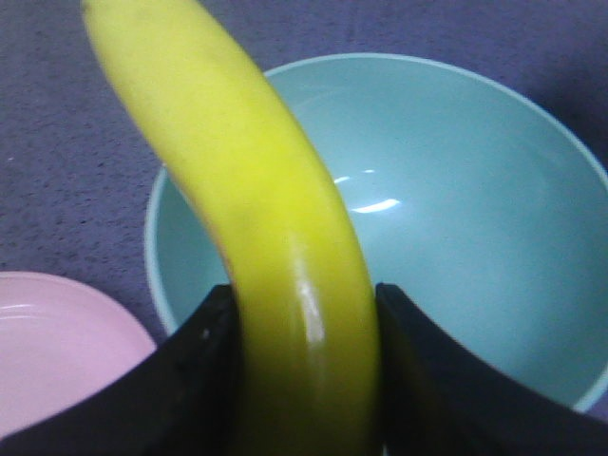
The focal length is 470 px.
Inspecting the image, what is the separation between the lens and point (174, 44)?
126 mm

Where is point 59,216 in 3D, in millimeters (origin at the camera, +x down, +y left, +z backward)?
(4, 151, -290)

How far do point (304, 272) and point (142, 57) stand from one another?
0.07 metres

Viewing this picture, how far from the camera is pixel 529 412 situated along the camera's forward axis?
6.1cm

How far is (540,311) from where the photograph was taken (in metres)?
0.22

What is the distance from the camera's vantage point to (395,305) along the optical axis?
0.10m

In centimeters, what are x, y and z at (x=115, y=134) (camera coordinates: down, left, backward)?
(-5.3, 13.4, -33.4)

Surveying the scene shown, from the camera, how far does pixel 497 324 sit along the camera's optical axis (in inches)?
9.24

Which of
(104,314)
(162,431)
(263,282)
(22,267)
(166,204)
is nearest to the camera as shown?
(162,431)

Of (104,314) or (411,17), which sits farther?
(411,17)

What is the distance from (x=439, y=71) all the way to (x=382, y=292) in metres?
0.18

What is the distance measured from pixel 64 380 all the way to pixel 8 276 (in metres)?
0.06

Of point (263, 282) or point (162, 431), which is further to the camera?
point (263, 282)

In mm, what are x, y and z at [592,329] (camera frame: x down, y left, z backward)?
(47, -112, -185)

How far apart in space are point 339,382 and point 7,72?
1.243ft

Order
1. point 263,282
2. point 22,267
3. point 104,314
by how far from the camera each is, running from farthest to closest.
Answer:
point 22,267
point 104,314
point 263,282

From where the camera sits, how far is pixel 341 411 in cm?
9.7

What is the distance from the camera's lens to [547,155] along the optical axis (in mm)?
230

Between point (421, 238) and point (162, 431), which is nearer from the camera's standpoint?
point (162, 431)

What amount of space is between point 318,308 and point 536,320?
156 millimetres

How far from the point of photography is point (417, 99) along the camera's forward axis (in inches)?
10.34

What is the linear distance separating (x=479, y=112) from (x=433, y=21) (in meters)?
0.25

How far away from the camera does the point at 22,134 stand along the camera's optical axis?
1.070 feet
